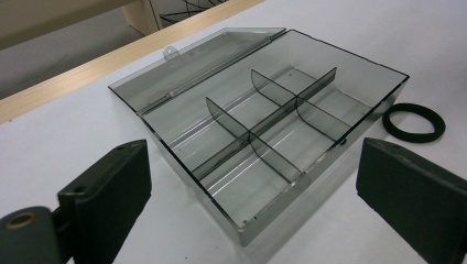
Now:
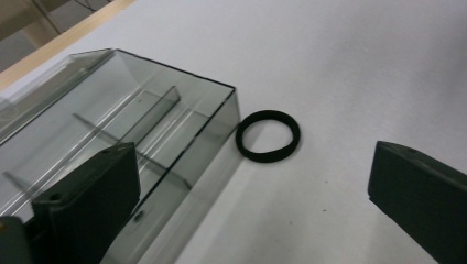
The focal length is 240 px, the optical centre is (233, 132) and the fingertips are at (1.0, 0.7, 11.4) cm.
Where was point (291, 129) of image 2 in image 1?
[433, 124]
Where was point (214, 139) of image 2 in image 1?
[373, 116]
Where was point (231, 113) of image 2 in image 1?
[394, 96]
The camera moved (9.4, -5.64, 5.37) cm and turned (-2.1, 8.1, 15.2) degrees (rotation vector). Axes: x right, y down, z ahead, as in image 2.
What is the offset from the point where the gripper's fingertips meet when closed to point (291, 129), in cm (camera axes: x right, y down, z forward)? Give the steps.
In image 1: (433, 124)
Lens distortion: small
Corrected for the turn = (433, 124) rotated by (2.1, -8.1, -15.2) degrees = (373, 73)
Disparity in x = 373 − 291 = 82 px
Pixels from centre = 373 − 233 = 140 px
Depth = (focal length × move right − pixels from centre × move ahead) ÷ disparity = (240 × 9.4 − 140 × 5.37) ÷ 82 = (2256 − 751.8) ÷ 82 = 1504.2 ÷ 82 = 18.3 cm
Right of the camera = (x − centre x) × depth ÷ focal length = (291 − 233) × 18.3 ÷ 240 = 4.4 cm
Down from the camera = (y − centre y) × depth ÷ focal length = (129 − 132) × 18.3 ÷ 240 = -0.2 cm
Offset = (right, down, depth) − fingertips = (4.4, -0.2, 18.3) − (1.0, 0.7, 11.4) = (3.4, -0.9, 6.9) cm
Between the fingers? no
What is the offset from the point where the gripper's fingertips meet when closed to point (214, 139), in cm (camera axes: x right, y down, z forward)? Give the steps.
In image 1: (373, 116)
Lens distortion: small
Corrected for the turn = (373, 116) rotated by (2.1, -8.1, -15.2) degrees = (322, 79)
Disparity in x = 322 − 214 = 108 px
Pixels from centre = 322 − 233 = 89 px
Depth = (focal length × move right − pixels from centre × move ahead) ÷ disparity = (240 × 9.4 − 89 × 5.37) ÷ 108 = (2256 − 477.93) ÷ 108 = 1778.07 ÷ 108 = 16.5 cm
Right of the camera = (x − centre x) × depth ÷ focal length = (214 − 233) × 16.5 ÷ 240 = -1.3 cm
Down from the camera = (y − centre y) × depth ÷ focal length = (139 − 132) × 16.5 ÷ 240 = 0.5 cm
Offset = (right, down, depth) − fingertips = (-1.3, 0.5, 16.5) − (1.0, 0.7, 11.4) = (-2.3, -0.2, 5.1) cm
Between the fingers? no
